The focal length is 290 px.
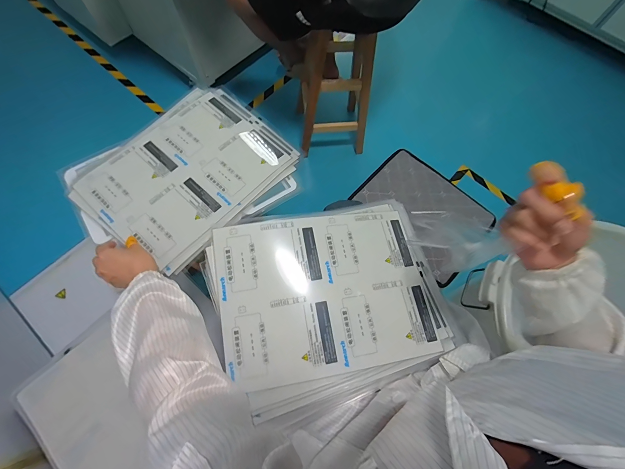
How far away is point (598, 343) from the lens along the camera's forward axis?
13.34 inches

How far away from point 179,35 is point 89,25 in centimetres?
67.0

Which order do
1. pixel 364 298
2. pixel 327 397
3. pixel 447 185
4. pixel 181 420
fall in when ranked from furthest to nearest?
pixel 447 185
pixel 364 298
pixel 327 397
pixel 181 420

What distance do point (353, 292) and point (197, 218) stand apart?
34.6cm

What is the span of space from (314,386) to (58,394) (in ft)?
2.46

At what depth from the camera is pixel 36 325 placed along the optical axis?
1.16 meters

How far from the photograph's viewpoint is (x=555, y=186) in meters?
0.26

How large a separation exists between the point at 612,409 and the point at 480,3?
8.548ft

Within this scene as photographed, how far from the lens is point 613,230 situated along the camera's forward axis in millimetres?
690

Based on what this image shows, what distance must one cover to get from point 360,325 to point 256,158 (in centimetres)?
41.9

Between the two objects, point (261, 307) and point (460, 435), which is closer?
point (460, 435)

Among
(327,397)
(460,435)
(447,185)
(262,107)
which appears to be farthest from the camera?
(262,107)

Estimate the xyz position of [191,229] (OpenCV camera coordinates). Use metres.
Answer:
(-0.244, -0.011, 0.586)

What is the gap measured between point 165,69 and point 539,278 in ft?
6.14

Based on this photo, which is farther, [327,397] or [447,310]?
[447,310]

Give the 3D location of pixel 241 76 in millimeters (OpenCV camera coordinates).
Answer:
(-396, -880, 1610)

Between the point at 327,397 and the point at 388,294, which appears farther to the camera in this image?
the point at 388,294

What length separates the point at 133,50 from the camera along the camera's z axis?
156.8 cm

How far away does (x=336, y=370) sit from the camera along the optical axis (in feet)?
1.55

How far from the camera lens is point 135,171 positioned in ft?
2.05

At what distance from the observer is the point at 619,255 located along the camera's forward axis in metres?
0.66

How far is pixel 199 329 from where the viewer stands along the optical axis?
41.4 centimetres

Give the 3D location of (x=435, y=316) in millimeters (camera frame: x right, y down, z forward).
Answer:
(224, 150, 528)
